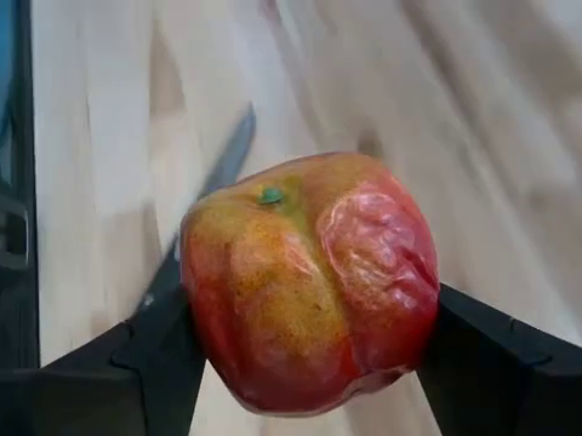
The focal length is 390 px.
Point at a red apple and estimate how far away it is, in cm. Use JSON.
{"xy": [308, 281], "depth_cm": 7.6}
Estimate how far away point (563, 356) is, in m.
0.061
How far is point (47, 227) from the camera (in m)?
0.295
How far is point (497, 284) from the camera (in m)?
0.224
